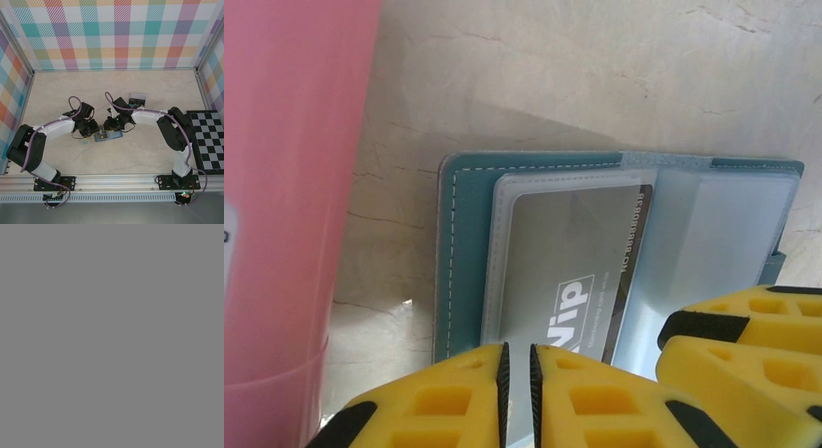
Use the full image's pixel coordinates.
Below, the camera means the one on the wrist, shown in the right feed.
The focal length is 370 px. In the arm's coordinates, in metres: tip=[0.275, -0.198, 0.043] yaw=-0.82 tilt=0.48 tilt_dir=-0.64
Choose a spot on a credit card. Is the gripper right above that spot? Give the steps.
Credit card: at (570, 253)
Spot straight below the gripper: (505, 343)
Gap right in the image ≈ 0.022 m
Gap up in the image ≈ 0.022 m
Image right, in the arm's axes = (cos(yaw), sin(yaw)) = (cos(-0.82), sin(-0.82)) = (0.682, -0.731)
Image up, in the arm's axes = (-sin(yaw), cos(yaw)) = (0.731, 0.682)
Move = gap right × image right + gap up × image up = 0.022 × (0.682, -0.731) + 0.022 × (0.731, 0.682) = (0.031, -0.001) m
Goal = tip + move = (0.275, -0.198) + (0.031, -0.001) = (0.306, -0.199) m
Length of the move = √(0.031² + (-0.001)²) = 0.031 m
Lined up (within 0.02 m)? 0.031 ≥ 0.02, so no
